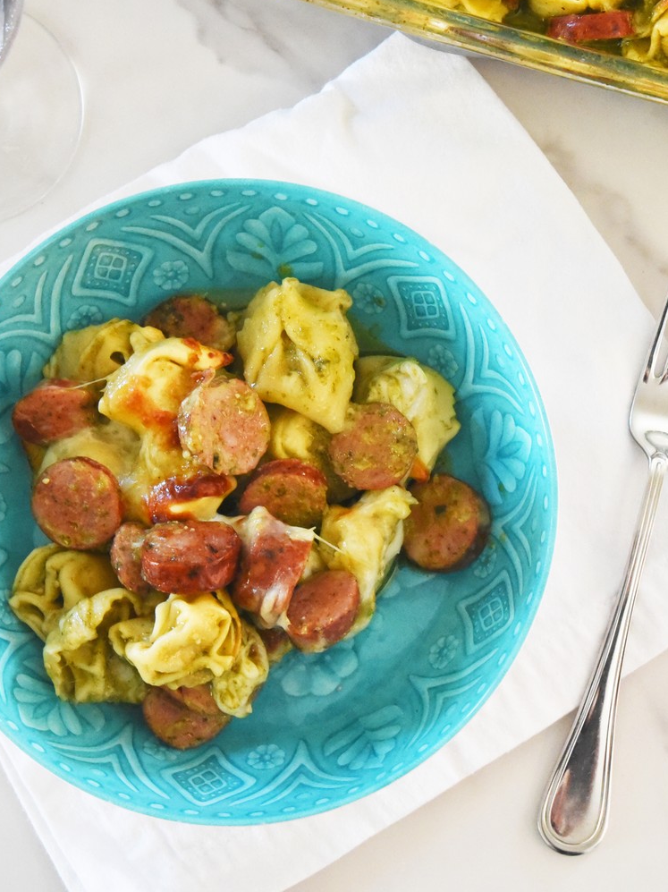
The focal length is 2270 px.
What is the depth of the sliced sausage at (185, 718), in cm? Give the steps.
Edges: (144, 717), (231, 717)
Real size ≈ 2.7 cm
Size in pixels = 231 - 144 = 87 px
Distance from the camera = focal length × real size / size in pixels = 2270 × 2.7 / 87 = 70.4 cm
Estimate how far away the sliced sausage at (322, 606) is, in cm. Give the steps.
Edges: (322, 571), (321, 651)
Real size ≈ 2.5 cm
Size in pixels = √((322 - 321)² + (651 - 571)²) = 80 px
Distance from the camera = focal length × real size / size in pixels = 2270 × 2.5 / 80 = 70.9 cm
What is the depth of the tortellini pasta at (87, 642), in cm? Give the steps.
Edges: (116, 587), (117, 702)
Real size ≈ 3.6 cm
Size in pixels = √((117 - 116)² + (702 - 587)²) = 115 px
Distance from the camera = focal length × real size / size in pixels = 2270 × 3.6 / 115 = 71.1 cm
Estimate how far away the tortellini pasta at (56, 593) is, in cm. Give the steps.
Edges: (19, 618), (106, 556)
Real size ≈ 3.4 cm
Size in pixels = √((106 - 19)² + (618 - 556)²) = 107 px
Distance from the camera = focal length × real size / size in pixels = 2270 × 3.4 / 107 = 72.1 cm
